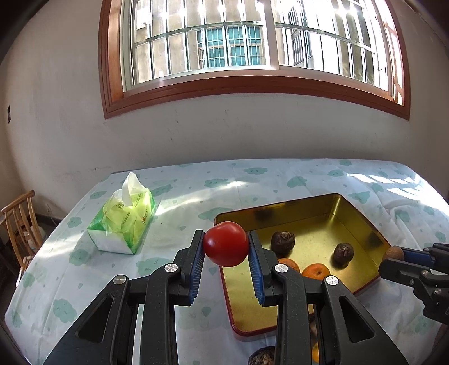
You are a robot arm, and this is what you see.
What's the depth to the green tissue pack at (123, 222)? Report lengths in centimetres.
24.9 cm
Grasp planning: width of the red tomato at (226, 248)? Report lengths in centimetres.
2.9 cm
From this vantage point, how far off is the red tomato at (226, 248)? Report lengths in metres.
0.101 m
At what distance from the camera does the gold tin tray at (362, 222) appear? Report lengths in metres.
0.215 m
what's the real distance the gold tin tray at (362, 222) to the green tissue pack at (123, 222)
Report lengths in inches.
15.6 in
